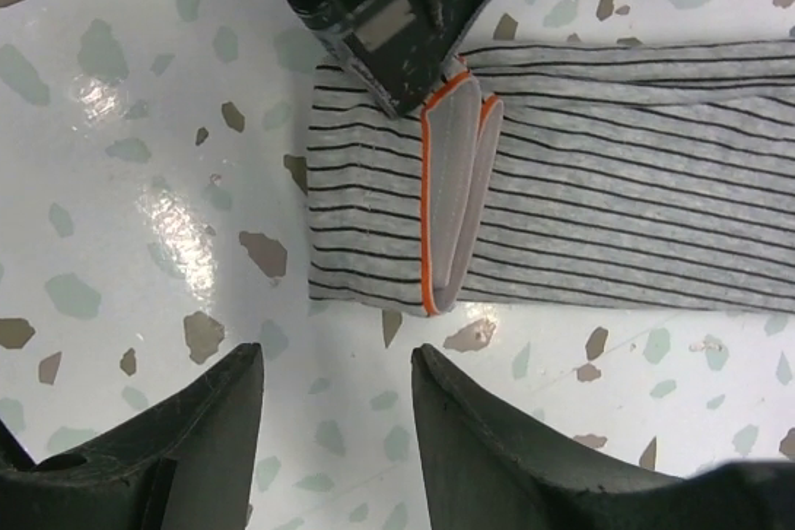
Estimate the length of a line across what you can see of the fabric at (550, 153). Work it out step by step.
Physical size: about 9.2 cm
Edge pixels: (550, 45), (552, 301)
Size in pixels = sqrt((552 - 550)^2 + (301 - 45)^2) = 256 px
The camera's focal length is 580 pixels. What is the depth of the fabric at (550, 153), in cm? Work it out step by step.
Depth = focal length * physical size / size in pixels = 580 * 9.2 / 256 = 20.8 cm
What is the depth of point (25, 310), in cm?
20.0
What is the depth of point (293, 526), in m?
0.234
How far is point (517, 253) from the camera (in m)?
0.214
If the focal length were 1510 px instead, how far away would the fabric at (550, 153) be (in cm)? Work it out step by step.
Depth = focal length * physical size / size in pixels = 1510 * 9.2 / 256 = 54.3 cm
